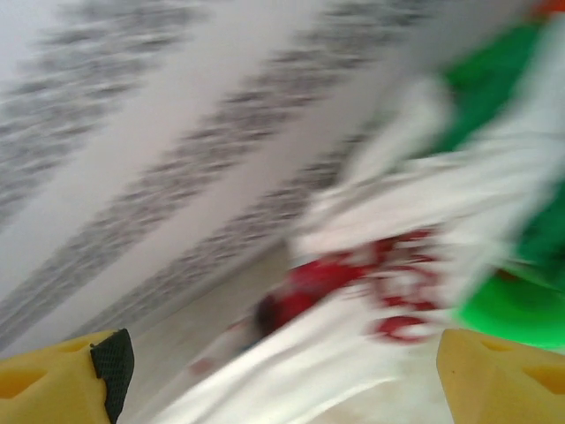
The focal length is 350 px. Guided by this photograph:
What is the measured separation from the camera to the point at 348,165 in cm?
43.7

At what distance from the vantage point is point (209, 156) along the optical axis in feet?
1.256

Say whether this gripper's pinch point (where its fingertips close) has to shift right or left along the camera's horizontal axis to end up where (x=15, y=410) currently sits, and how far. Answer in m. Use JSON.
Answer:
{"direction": "left", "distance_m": 0.045}

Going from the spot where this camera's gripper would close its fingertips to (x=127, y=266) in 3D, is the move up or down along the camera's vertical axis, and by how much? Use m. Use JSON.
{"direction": "down", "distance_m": 0.038}

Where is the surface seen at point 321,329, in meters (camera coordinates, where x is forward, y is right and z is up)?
(0.250, 0.028, -0.081)

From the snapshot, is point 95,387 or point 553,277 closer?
point 95,387

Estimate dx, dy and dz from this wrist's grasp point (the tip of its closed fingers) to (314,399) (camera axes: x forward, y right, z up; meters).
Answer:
(0.151, 0.022, -0.095)

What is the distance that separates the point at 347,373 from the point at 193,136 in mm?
263

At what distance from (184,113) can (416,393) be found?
35.9 centimetres

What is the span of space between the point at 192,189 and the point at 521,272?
34.0 centimetres

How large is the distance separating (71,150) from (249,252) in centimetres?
27.8

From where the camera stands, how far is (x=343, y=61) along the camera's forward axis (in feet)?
1.080

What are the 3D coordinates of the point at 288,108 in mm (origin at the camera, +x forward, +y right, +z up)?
(356, 6, 110)

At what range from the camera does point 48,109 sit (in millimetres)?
305

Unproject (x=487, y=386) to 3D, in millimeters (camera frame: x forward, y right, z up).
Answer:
(73, 43, -36)

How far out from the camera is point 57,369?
0.227 feet

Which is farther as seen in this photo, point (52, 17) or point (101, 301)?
point (101, 301)

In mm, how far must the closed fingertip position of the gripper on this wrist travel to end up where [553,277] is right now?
263

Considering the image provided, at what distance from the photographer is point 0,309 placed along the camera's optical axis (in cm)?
51.0

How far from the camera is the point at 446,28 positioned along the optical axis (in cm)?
32.5

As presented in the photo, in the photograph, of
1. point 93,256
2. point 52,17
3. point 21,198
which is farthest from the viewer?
point 93,256

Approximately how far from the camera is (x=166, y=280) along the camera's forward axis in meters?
0.547

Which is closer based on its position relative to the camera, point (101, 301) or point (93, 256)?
point (93, 256)

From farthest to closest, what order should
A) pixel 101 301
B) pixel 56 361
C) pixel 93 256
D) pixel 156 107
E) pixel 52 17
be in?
pixel 101 301, pixel 93 256, pixel 156 107, pixel 52 17, pixel 56 361

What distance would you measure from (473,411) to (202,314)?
1.784 feet

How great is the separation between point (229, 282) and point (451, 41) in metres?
0.441

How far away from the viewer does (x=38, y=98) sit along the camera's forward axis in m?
0.296
